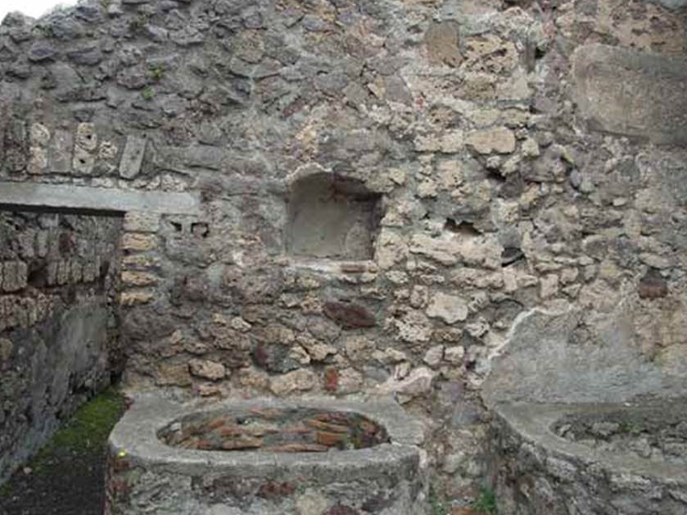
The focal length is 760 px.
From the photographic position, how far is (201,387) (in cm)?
339

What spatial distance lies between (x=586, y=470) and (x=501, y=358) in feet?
2.95

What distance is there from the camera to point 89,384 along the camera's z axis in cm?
599

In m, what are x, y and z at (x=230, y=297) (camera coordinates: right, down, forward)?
(-0.51, 0.18, 3.39)

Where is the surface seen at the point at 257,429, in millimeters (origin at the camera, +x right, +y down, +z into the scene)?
(-371, 742, 3267)

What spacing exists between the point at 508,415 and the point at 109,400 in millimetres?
3872

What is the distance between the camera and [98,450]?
15.7 feet

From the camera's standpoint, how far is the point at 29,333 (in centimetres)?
442

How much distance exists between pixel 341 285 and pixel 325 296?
92 millimetres

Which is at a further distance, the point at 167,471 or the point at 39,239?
the point at 39,239

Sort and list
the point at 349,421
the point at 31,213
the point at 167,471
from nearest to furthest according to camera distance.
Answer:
the point at 167,471 < the point at 349,421 < the point at 31,213

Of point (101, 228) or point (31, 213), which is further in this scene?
point (101, 228)

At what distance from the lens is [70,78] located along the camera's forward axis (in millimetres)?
3335

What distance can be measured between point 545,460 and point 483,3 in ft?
6.93

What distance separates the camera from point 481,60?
3609 mm

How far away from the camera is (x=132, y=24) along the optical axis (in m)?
3.37

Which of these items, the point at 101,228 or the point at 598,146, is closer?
the point at 598,146

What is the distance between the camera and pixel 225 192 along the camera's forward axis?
3.41 meters

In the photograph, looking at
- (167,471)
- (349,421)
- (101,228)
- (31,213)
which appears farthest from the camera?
(101,228)

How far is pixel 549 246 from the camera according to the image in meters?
3.64

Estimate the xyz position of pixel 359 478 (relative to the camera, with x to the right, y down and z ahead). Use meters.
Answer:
(0.05, 0.74, 2.53)

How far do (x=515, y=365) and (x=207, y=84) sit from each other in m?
1.93

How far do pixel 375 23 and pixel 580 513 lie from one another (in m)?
2.28
